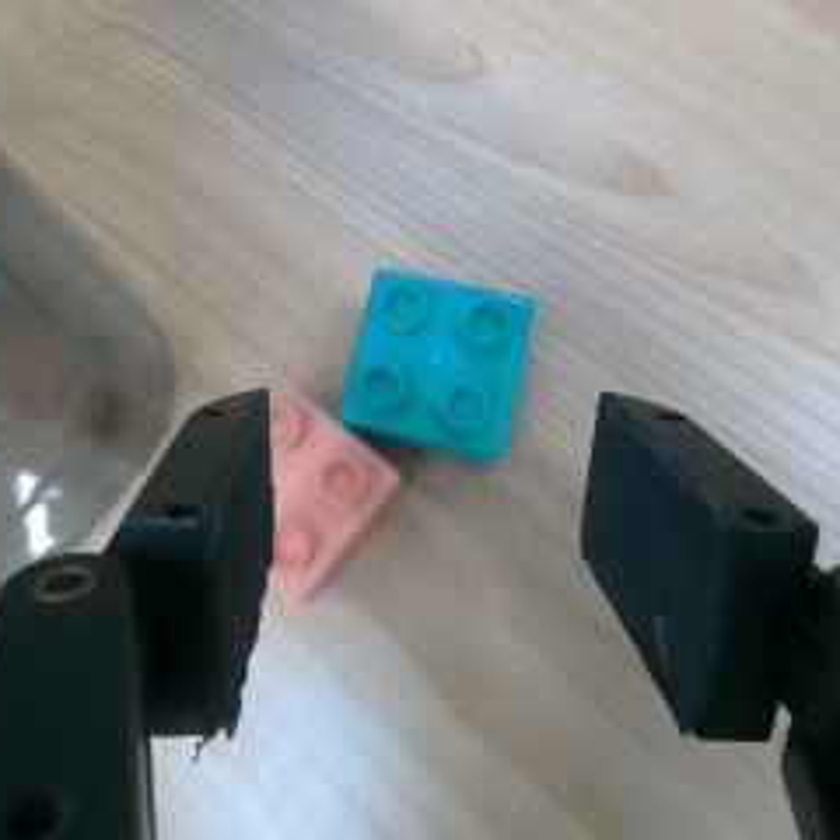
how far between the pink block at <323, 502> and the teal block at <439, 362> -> 3.4 centimeters
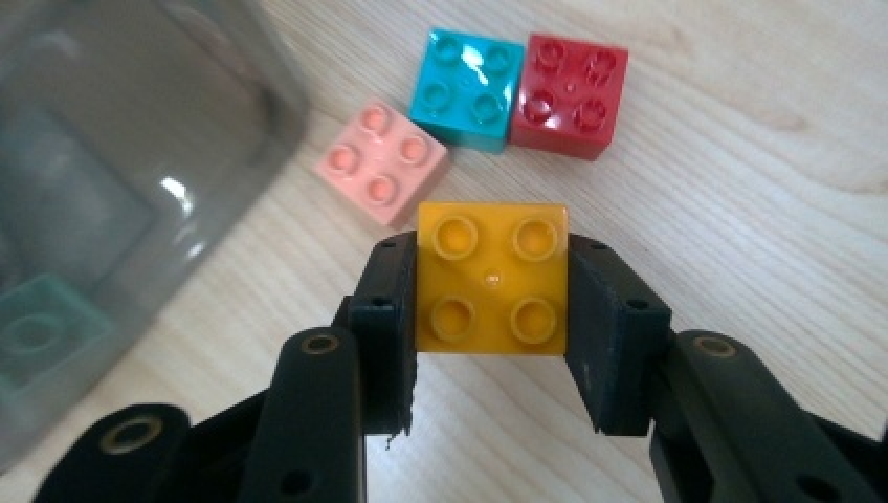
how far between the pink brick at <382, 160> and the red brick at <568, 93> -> 6.3 centimeters
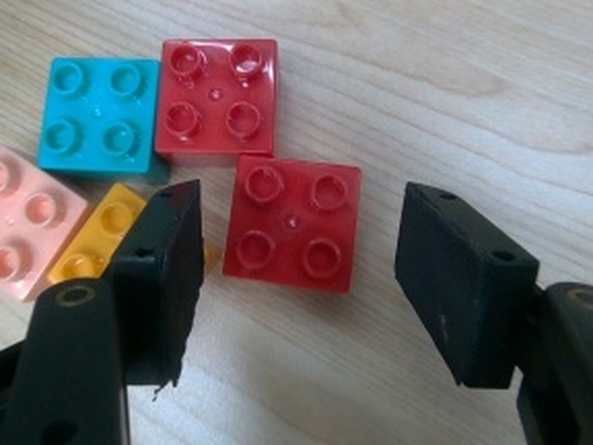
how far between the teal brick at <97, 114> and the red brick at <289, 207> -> 5.8 centimeters
